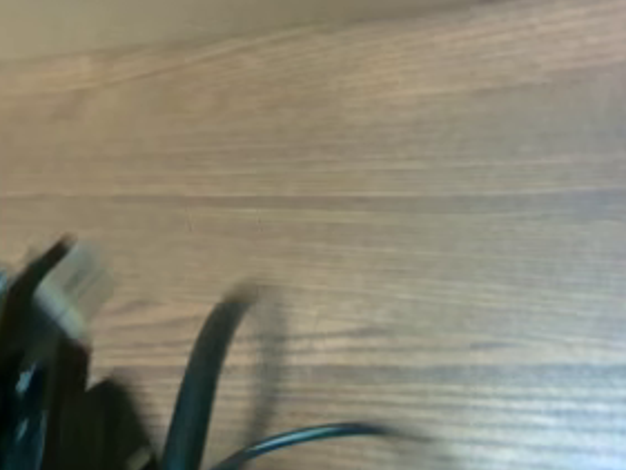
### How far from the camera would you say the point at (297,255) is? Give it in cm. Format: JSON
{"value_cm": 51}

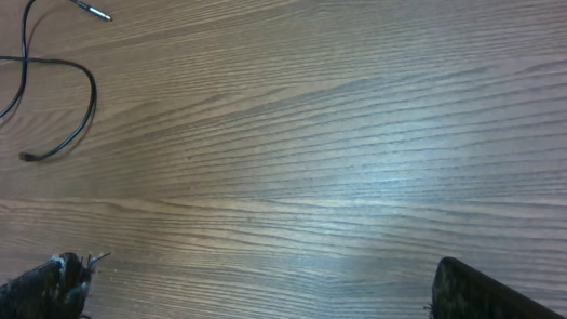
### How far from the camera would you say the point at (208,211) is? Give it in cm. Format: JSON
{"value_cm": 38}

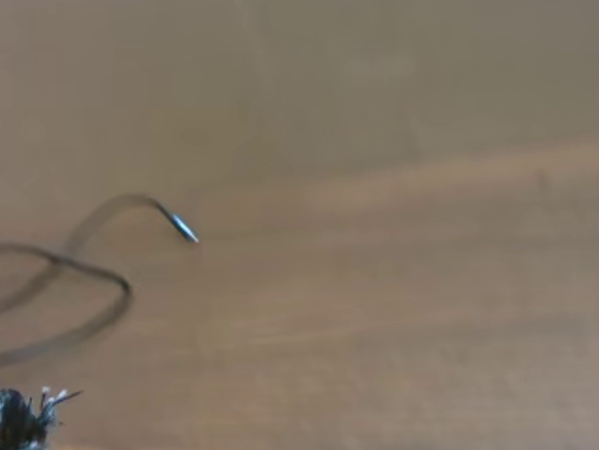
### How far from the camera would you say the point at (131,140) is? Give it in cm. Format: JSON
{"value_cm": 74}

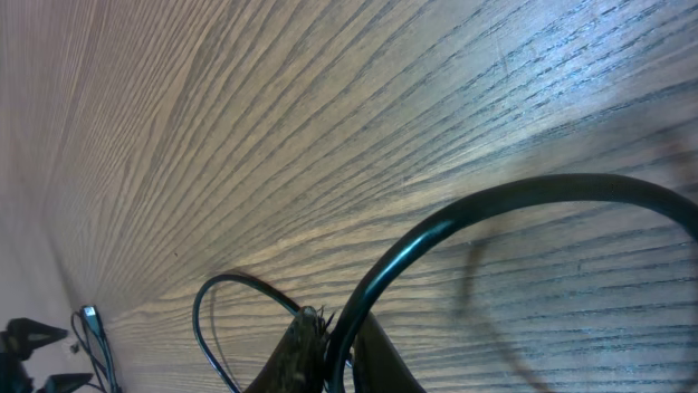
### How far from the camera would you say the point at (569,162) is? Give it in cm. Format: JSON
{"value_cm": 11}

